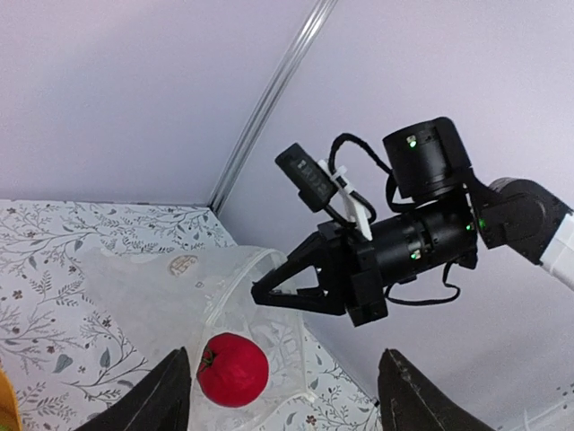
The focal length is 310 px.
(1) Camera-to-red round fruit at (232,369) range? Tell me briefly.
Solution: Close to 259 millimeters.
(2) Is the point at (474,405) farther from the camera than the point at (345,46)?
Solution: no
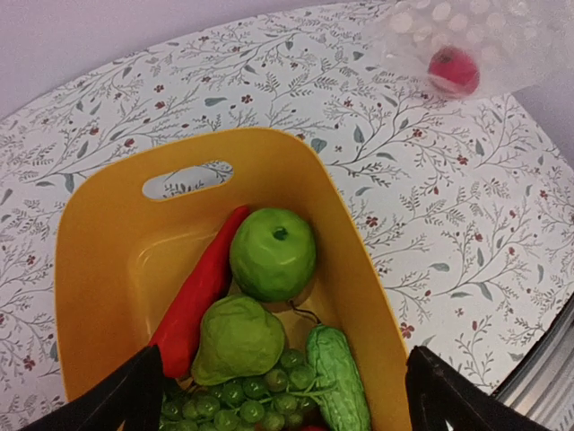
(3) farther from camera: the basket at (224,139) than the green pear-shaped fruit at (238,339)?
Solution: yes
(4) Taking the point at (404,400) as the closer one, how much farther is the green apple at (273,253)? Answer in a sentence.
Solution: The gap is 70 millimeters.
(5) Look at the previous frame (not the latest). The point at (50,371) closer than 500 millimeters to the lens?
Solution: yes
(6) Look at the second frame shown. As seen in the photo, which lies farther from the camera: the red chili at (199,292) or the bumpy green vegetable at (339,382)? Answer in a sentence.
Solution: The red chili is the more distant one.
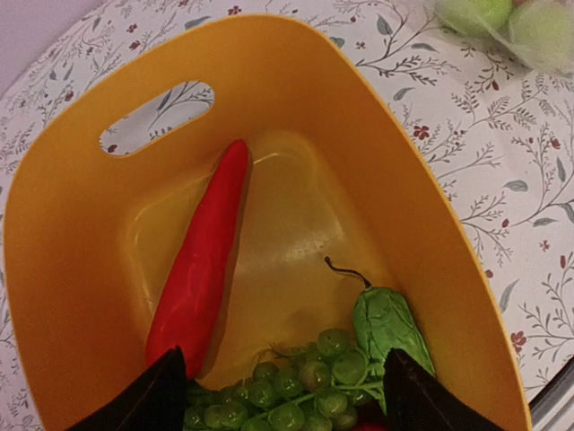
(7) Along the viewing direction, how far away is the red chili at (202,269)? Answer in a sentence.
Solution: That's 184 millimeters.
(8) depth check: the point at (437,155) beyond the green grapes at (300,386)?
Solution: yes
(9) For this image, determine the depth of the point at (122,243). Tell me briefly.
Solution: 225 millimeters or so.
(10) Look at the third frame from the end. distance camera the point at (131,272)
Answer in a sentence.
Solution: The camera is 457 millimeters from the point at (131,272).
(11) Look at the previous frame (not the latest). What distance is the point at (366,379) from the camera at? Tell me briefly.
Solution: Approximately 215 millimeters.
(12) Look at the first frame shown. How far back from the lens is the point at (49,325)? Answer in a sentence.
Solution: Its depth is about 307 millimeters.
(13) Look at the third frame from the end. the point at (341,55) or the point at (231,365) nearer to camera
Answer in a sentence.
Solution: The point at (231,365) is nearer.
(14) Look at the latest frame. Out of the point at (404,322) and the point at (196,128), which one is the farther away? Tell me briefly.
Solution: The point at (196,128).
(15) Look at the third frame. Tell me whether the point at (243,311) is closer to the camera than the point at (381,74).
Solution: yes
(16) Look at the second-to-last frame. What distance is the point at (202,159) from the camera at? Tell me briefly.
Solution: About 240 millimeters from the camera.
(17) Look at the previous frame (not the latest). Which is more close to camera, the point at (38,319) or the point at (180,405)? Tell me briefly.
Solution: Going with the point at (180,405).
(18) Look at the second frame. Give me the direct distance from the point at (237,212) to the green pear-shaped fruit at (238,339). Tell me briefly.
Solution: ~133 millimeters
